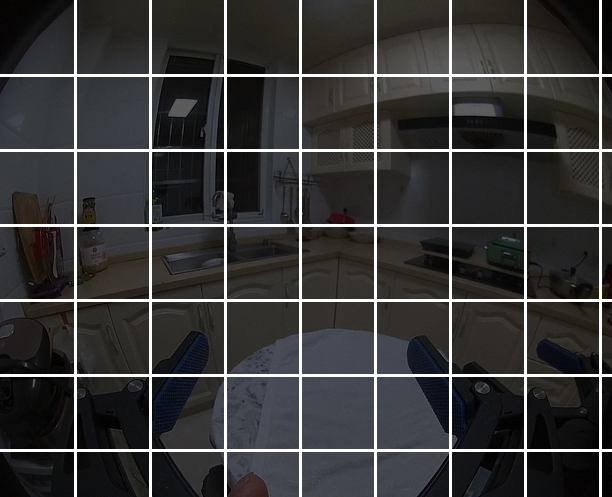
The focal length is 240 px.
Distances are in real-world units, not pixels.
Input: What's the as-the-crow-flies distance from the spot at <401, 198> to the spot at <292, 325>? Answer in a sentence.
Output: Going straight from the spot at <401, 198> to the spot at <292, 325> covers 1.33 m.
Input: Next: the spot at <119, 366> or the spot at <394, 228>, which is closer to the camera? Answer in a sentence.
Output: Comparing the spot at <119, 366> with the spot at <394, 228>, the nearer to the camera is the spot at <119, 366>.
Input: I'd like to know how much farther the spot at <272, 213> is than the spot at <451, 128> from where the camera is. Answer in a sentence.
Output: Compared with the spot at <451, 128>, the spot at <272, 213> is farther from the lens by 0.82 m.
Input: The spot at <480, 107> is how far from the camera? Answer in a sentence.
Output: In camera coordinates, the spot at <480, 107> has a depth of 0.87 m.
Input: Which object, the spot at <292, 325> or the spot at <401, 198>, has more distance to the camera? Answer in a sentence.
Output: Seen from the camera, of the spot at <292, 325> and the spot at <401, 198> the further one is the spot at <401, 198>.
